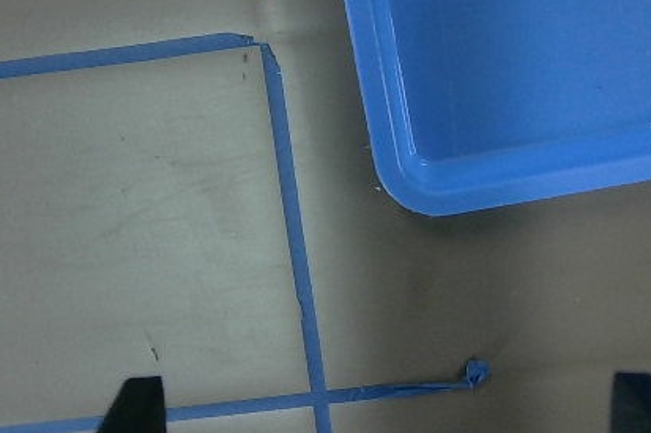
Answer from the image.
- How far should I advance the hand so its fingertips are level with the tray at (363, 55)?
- About 24.7 centimetres along the axis.
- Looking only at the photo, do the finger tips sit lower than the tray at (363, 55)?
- Yes.
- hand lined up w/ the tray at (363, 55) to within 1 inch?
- No.
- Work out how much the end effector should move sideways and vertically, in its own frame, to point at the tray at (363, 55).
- Move 0.3 centimetres to the right and 6.7 centimetres up.
